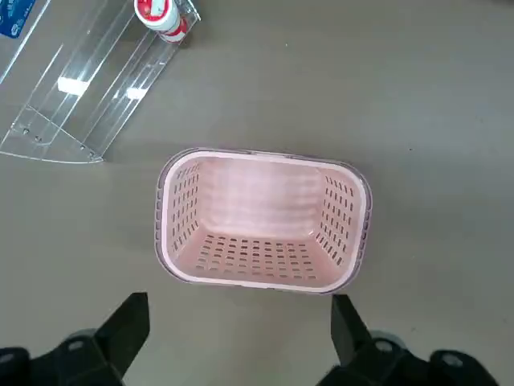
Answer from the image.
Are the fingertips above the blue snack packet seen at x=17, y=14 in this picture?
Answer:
No.
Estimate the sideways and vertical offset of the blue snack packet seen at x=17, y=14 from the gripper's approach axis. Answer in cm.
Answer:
The gripper should go 25.9 cm to the left and 22.6 cm up.
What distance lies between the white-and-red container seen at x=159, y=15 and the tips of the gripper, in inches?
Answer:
Estimated at 16.7 in.
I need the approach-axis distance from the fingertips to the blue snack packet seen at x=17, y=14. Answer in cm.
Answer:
21.0 cm along the approach axis.
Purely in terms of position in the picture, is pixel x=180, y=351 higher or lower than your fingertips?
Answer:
In the picture, pixel x=180, y=351 appears lower than the fingertips.
